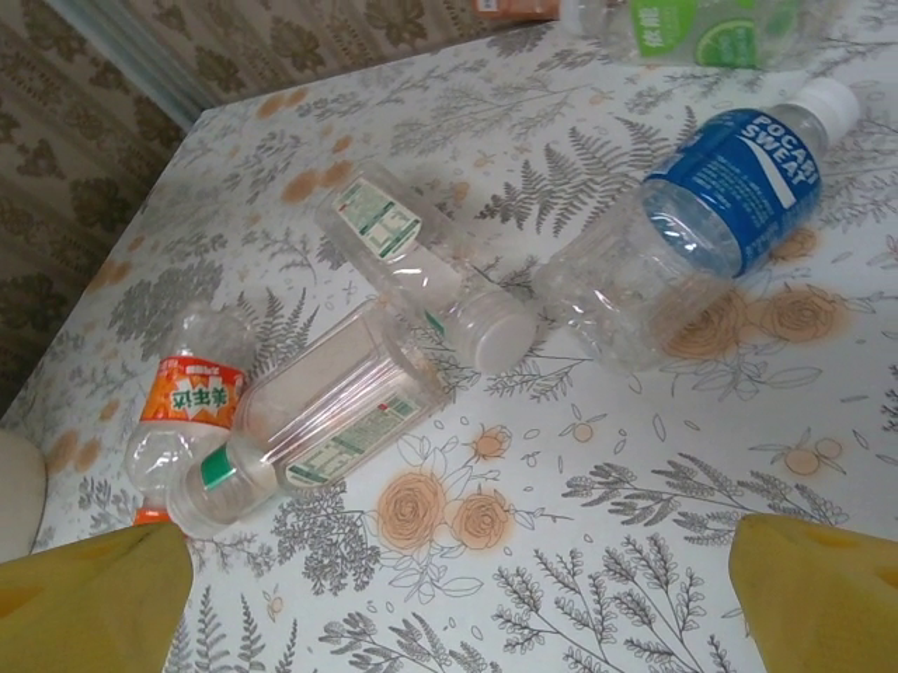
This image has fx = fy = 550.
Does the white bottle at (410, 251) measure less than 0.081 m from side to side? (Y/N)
Y
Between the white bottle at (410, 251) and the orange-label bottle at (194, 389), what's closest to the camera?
white bottle
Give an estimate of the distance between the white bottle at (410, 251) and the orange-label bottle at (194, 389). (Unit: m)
0.167
